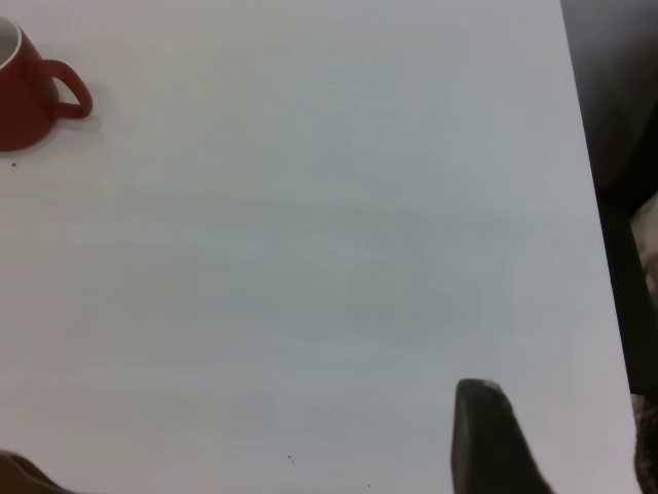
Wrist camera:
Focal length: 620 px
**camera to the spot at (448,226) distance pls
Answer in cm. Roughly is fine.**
Around 54 centimetres

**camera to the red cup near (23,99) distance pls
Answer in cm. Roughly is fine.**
Around 52 centimetres

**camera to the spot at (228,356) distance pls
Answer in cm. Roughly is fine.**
Around 48 centimetres

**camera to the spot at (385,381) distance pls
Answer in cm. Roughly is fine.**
Around 48 centimetres

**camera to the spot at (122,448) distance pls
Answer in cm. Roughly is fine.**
Around 45 centimetres

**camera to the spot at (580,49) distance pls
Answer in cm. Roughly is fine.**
Around 95 centimetres

